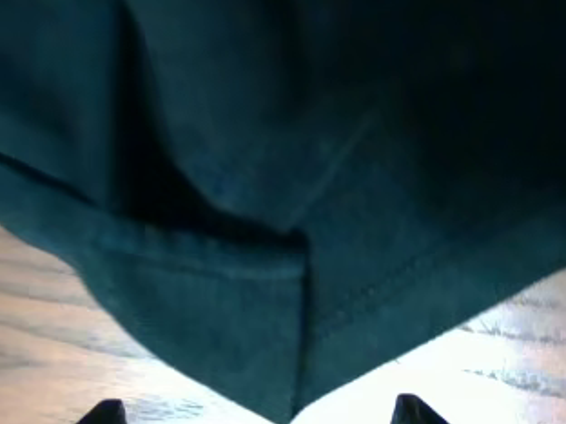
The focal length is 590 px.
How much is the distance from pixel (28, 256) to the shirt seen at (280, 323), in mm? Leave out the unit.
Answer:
70
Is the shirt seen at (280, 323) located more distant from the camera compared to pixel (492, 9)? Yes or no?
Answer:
yes
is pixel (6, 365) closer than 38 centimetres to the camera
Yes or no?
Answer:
yes
